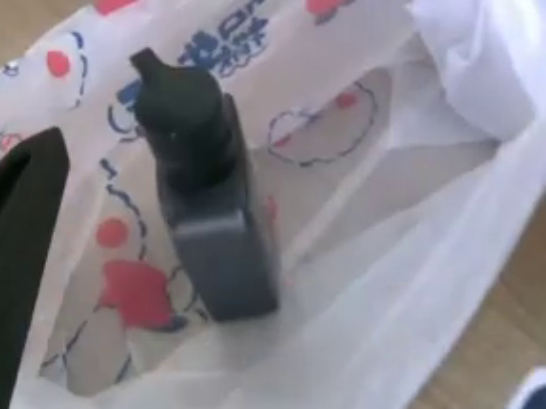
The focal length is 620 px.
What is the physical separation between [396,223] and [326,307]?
5.8 cm

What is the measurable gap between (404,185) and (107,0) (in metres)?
0.18

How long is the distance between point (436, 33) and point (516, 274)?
13.7 cm

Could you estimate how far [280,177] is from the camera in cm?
34.7

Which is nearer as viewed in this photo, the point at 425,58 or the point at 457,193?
the point at 457,193

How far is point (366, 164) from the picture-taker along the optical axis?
345mm

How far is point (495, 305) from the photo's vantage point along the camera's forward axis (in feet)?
0.97

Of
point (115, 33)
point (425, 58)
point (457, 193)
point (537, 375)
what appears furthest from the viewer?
point (425, 58)

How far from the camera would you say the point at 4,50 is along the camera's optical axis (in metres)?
0.44

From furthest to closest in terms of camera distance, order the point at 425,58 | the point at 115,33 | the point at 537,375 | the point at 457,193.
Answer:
the point at 425,58 > the point at 457,193 > the point at 115,33 > the point at 537,375

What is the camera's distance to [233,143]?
22.8cm

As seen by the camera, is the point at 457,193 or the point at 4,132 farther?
the point at 457,193

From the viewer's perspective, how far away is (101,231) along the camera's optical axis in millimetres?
334

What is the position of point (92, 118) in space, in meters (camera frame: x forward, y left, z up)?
(0.287, 0.084, 0.040)

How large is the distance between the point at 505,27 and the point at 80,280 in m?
0.25

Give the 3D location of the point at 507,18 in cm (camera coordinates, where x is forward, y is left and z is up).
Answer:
(29.6, -11.2, 9.0)

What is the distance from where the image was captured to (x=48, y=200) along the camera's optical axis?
0.358ft

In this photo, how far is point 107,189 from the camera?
0.33 metres

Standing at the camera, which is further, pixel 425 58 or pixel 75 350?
pixel 425 58

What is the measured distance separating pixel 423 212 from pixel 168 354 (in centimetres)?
14.4

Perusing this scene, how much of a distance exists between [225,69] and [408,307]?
0.15 metres

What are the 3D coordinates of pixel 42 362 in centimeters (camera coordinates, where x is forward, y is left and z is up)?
(30.3, 11.2, -7.7)

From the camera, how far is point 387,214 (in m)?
0.33
